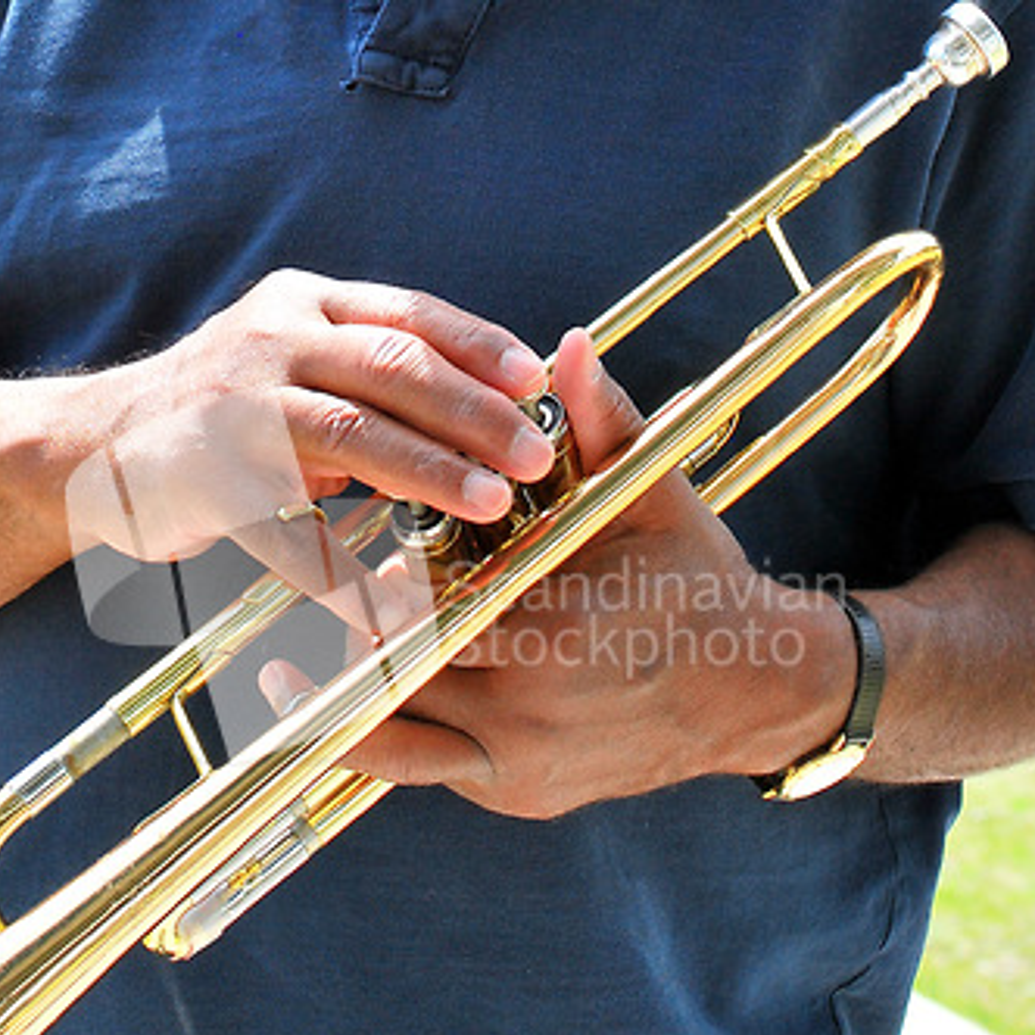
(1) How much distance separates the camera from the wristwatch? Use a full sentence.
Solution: The range from the camera to the wristwatch is 84.2 cm.
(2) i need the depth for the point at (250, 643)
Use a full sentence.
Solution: Measured from the camera, the point at (250, 643) is 86.1 cm away.
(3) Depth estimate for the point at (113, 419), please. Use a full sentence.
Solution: The distance between the lens and the point at (113, 419) is 79.6 cm.
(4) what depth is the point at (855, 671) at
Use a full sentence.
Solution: From the lens, the point at (855, 671) is about 84.1 cm away.
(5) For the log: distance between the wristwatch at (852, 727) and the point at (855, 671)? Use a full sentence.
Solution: The straight-line distance between the wristwatch at (852, 727) and the point at (855, 671) is 1.9 cm.
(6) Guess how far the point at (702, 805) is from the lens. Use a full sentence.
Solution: Measured from the camera, the point at (702, 805) is 87.7 cm away.
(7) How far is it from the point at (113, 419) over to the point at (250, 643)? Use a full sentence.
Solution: Measured point to point, the point at (113, 419) and the point at (250, 643) are 10.5 cm apart.
